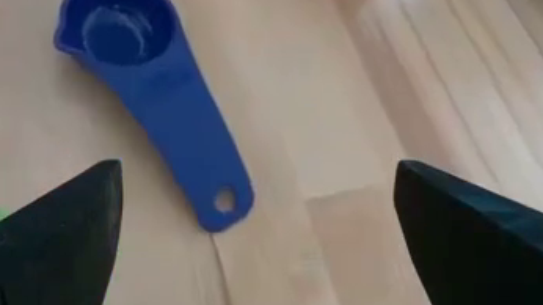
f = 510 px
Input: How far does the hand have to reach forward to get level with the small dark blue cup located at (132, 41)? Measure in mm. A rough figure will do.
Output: Roughly 145 millimetres
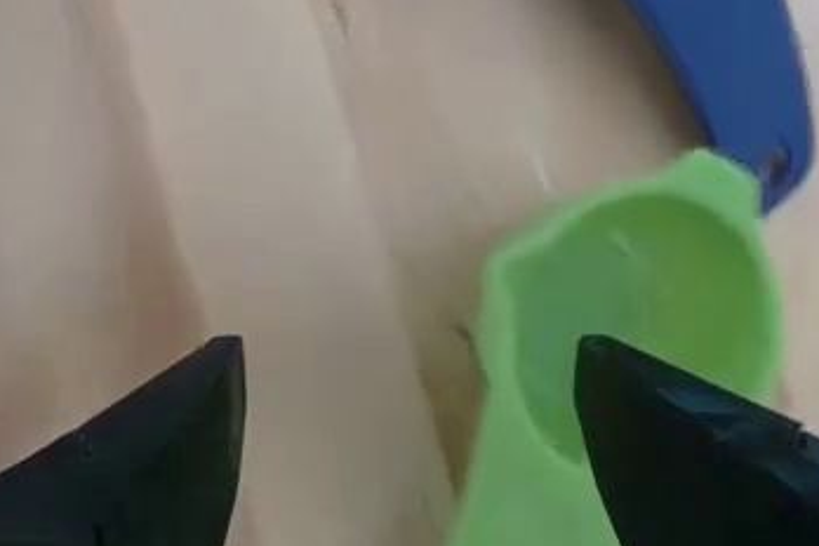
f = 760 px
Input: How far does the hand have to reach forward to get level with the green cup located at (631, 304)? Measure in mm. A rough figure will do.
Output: Roughly 57 millimetres
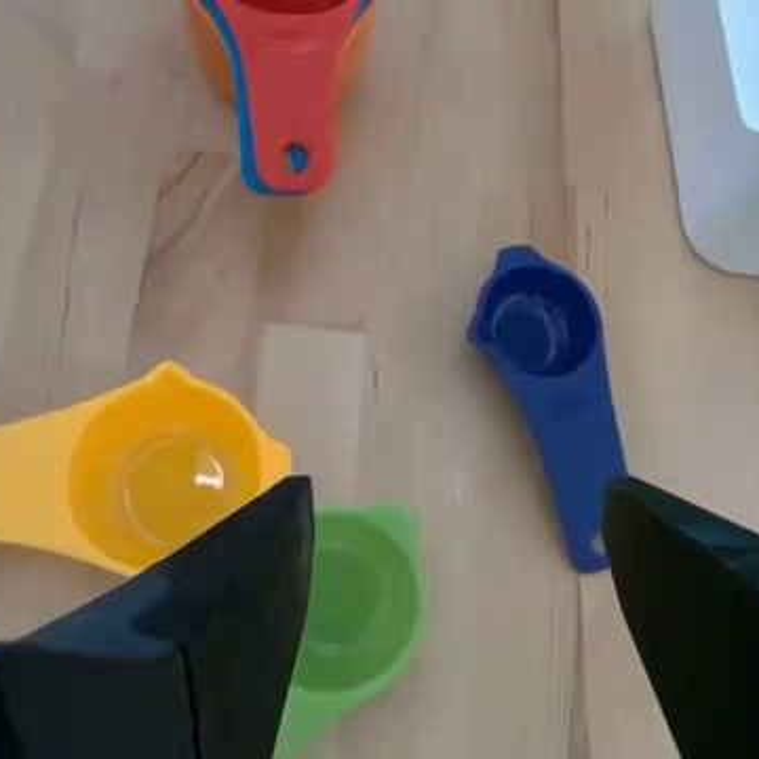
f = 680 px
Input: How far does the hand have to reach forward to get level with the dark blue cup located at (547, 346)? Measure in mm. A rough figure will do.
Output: Roughly 187 millimetres
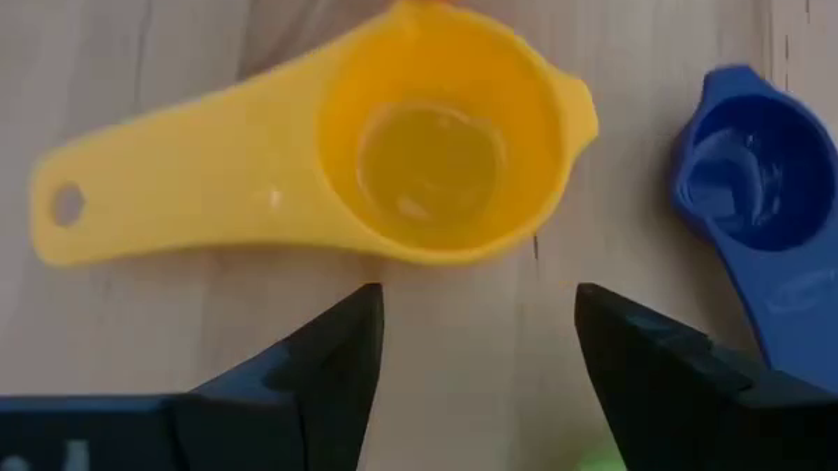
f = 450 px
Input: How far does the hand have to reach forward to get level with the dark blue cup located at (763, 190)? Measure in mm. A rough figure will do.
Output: Roughly 50 millimetres
